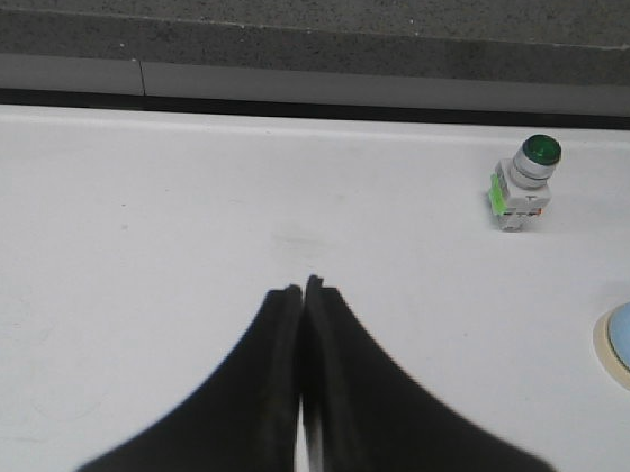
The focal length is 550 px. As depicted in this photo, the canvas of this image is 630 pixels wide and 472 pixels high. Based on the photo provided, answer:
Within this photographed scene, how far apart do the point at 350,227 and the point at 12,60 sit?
28.9 centimetres

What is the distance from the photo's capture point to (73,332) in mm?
351

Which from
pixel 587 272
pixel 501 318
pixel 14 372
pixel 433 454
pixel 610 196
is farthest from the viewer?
pixel 610 196

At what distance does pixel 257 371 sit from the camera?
0.280 ft

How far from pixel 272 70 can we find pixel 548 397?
1.000ft

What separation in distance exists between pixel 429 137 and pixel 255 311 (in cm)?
22.2

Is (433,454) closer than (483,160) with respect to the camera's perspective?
Yes

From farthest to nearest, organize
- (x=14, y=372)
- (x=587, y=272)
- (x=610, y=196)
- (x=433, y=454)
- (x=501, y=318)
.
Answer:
(x=610, y=196)
(x=587, y=272)
(x=501, y=318)
(x=14, y=372)
(x=433, y=454)

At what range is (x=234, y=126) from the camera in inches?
18.13

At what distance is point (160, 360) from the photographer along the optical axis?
13.74 inches

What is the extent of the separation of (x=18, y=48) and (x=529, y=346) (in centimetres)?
41.7

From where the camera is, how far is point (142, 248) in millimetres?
388

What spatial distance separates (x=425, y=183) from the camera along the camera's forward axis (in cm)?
45.2

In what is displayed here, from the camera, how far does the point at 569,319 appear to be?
400 millimetres

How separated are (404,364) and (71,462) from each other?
204 millimetres

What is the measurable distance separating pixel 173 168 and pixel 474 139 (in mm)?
259

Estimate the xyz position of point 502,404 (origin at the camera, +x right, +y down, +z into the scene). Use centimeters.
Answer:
(11.8, 10.5, 36.2)

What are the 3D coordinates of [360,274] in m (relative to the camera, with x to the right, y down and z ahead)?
(0.033, 0.028, 0.400)

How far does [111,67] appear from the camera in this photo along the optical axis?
1.399 feet

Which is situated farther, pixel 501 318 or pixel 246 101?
pixel 246 101

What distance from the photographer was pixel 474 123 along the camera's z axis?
501 mm

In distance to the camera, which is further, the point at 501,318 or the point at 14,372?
the point at 501,318

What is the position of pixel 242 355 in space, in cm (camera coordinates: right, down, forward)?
(-1.2, 1.9, 9.1)
